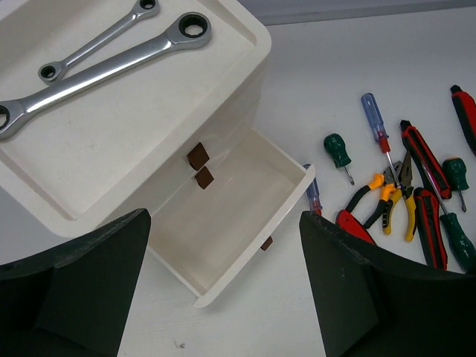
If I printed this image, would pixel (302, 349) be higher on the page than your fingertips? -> No.
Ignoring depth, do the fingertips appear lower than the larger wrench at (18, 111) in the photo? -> Yes.
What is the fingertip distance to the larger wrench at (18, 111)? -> Close to 0.229 m.
